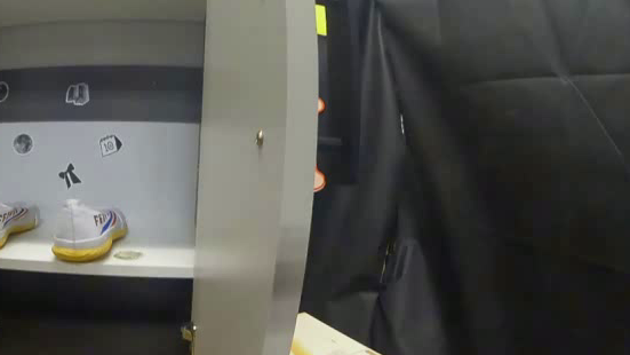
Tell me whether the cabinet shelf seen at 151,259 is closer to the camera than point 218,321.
Nope
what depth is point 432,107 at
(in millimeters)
Somewhere near 1024 mm.
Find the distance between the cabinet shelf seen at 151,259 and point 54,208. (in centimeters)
It comes to 31.6 cm.
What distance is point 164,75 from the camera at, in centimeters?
61.9 cm, roughly.
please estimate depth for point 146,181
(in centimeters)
61.2 cm from the camera.
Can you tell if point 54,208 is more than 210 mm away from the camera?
Yep
